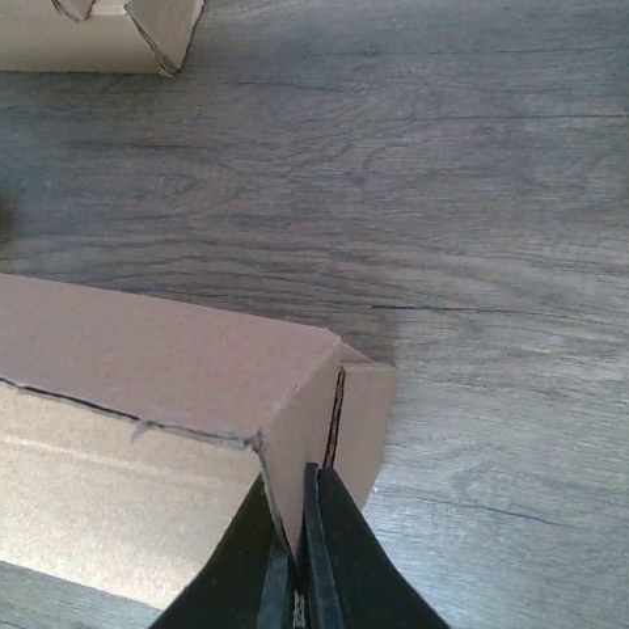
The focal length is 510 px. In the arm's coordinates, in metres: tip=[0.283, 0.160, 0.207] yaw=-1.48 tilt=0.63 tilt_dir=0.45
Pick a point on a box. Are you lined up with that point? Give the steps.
Box: at (30, 36)
Spot straight below the gripper: (384, 427)
Error right in the image ≈ -0.213 m
Error up in the image ≈ 0.243 m
Image right, in the arm's axes = (cos(yaw), sin(yaw)) = (cos(-1.48), sin(-1.48)) = (0.091, -0.996)
Image up, in the arm's axes = (-sin(yaw), cos(yaw)) = (0.996, 0.091)
Move = error right × image right + error up × image up = -0.213 × (0.091, -0.996) + 0.243 × (0.996, 0.091) = (0.223, 0.234) m
Goal = tip + move = (0.283, 0.160) + (0.223, 0.234) = (0.506, 0.394) m
Length of the move = √(0.223² + 0.234²) = 0.323 m
Lined up (within 0.02 m)? 0.323 ≥ 0.02, so no
